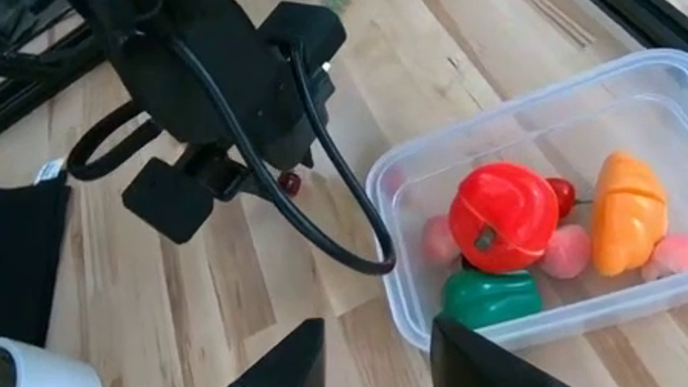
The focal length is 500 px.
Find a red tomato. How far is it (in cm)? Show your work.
Pixel: (506, 206)
Edges: (476, 267), (526, 167)
Size in the image = √((526 − 476)² + (267 − 167)²) = 112 px
Physical size ≈ 6.0 cm
Depth = focal length × physical size ÷ size in the image = 500 × 6.0 ÷ 112 = 26.8 cm
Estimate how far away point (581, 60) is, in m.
0.362
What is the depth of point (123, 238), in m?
0.479
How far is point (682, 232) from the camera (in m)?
0.276
